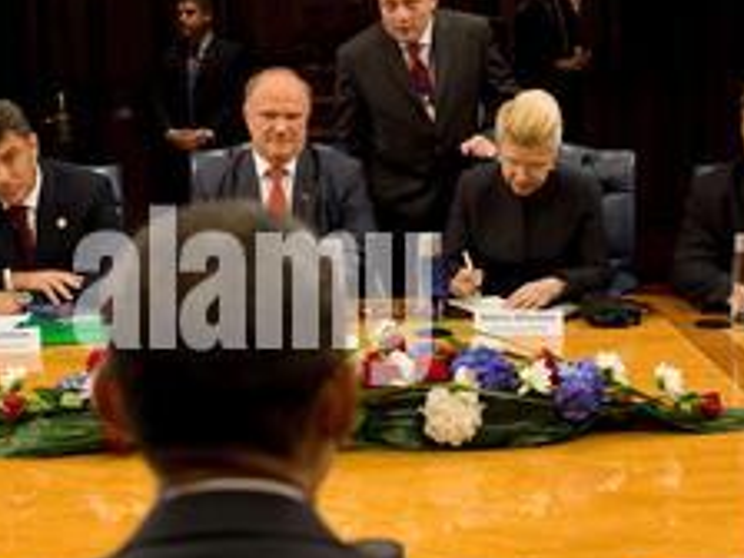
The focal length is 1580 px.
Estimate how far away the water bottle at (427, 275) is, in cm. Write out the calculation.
Edges: (425, 232), (427, 319)
Real span ≈ 19.7 cm
Apparent span = √((427 - 425)² + (319 - 232)²) = 87 px
Distance from the camera = focal length · real span / apparent span = 1580 · 19.7 / 87 = 357.8 cm
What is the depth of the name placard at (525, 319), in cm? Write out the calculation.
Edges: (474, 315), (565, 326)
Real span ≈ 19.6 cm
Apparent span = √((565 - 474)² + (326 - 315)²) = 92 px
Distance from the camera = focal length · real span / apparent span = 1580 · 19.6 / 92 = 336.6 cm
